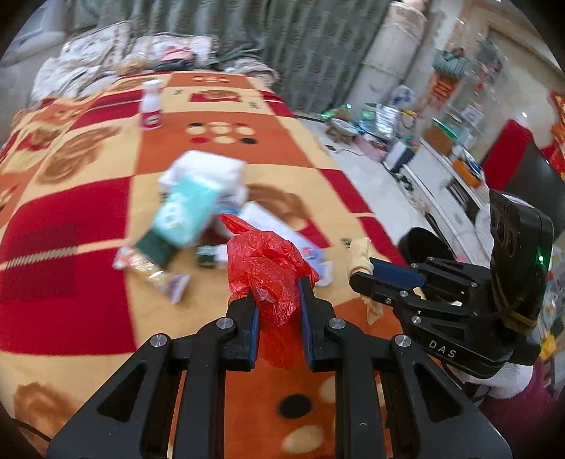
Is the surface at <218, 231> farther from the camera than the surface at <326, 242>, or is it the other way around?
The surface at <326, 242> sits farther back.
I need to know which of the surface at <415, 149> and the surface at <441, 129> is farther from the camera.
That would be the surface at <415, 149>.
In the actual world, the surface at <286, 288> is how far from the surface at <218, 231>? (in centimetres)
They're about 17.3 cm apart.
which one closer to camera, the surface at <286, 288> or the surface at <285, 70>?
The surface at <286, 288> is closest.
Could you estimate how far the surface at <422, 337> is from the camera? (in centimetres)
It's roughly 9.9 cm from the lens.
